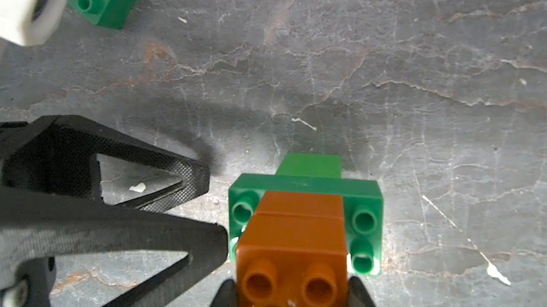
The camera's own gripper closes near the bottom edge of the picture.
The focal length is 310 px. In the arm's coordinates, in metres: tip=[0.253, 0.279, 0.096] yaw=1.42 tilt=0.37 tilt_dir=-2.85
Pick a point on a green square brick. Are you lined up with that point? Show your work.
Green square brick: at (362, 196)
Going straight down, the gripper lands at: (293, 292)
Gap right in the image ≈ 0.021 m
Gap up in the image ≈ 0.018 m
Image right, in the arm's axes = (cos(yaw), sin(yaw)) = (cos(1.42), sin(1.42)) = (0.150, 0.989)
Image up, in the arm's axes = (-sin(yaw), cos(yaw)) = (-0.989, 0.150)
Move = gap right × image right + gap up × image up = 0.021 × (0.150, 0.989) + 0.018 × (-0.989, 0.150) = (-0.015, 0.023) m
New position = tip + move = (0.253, 0.279) + (-0.015, 0.023) = (0.238, 0.302) m
Length of the move = √((-0.015)² + 0.023²) = 0.027 m
Lined up (within 0.02 m)? 0.027 ≥ 0.02, so no
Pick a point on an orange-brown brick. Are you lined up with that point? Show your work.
Orange-brown brick: at (292, 251)
Going straight down, the gripper lands at: (293, 292)
Gap right in the image ≈ 0.000 m
Gap up in the image ≈ 0.017 m
Image right, in the arm's axes = (cos(yaw), sin(yaw)) = (cos(1.42), sin(1.42)) = (0.150, 0.989)
Image up, in the arm's axes = (-sin(yaw), cos(yaw)) = (-0.989, 0.150)
Move = gap right × image right + gap up × image up = 0.000 × (0.150, 0.989) + 0.017 × (-0.989, 0.150) = (-0.017, 0.003) m
New position = tip + move = (0.253, 0.279) + (-0.017, 0.003) = (0.236, 0.282) m
Length of the move = √((-0.017)² + 0.003²) = 0.017 m
Lined up (within 0.02 m)? 0.017 < 0.02, so yes
